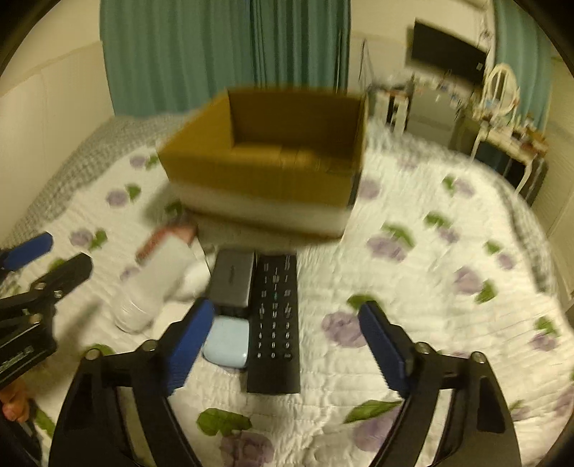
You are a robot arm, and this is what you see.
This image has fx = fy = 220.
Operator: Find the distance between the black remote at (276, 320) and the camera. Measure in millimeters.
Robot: about 183 millimeters
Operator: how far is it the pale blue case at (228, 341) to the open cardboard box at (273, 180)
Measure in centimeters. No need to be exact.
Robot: about 15 centimeters
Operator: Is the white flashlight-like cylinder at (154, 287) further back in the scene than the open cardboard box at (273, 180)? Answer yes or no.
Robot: no
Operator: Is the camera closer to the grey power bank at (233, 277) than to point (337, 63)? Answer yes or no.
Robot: yes
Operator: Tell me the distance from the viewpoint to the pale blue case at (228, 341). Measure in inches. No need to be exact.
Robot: about 7 inches
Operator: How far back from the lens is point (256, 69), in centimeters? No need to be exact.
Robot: about 169 centimeters
